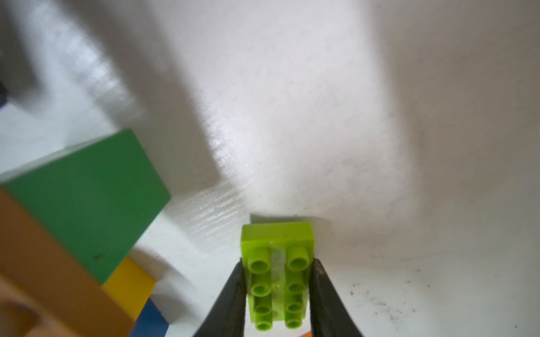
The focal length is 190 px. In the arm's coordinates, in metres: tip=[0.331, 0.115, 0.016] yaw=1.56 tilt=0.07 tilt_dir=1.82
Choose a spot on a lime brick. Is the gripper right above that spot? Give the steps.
Lime brick: at (277, 236)
Where the gripper would land: (274, 273)
Gap right in the image ≈ 0.001 m
Gap up in the image ≈ 0.023 m
Image right, in the arm's axes = (cos(yaw), sin(yaw)) = (cos(1.56), sin(1.56)) = (0.011, 1.000)
Image up, in the arm's axes = (-sin(yaw), cos(yaw)) = (-1.000, 0.011)
Move = gap right * image right + gap up * image up = 0.001 * (0.011, 1.000) + 0.023 * (-1.000, 0.011) = (-0.023, 0.001) m
Goal = tip + move = (0.331, 0.115) + (-0.023, 0.001) = (0.308, 0.116) m
Length of the move = sqrt((-0.023)^2 + 0.001^2) = 0.023 m
Lined up (within 0.02 m)? 0.023 >= 0.02, so no
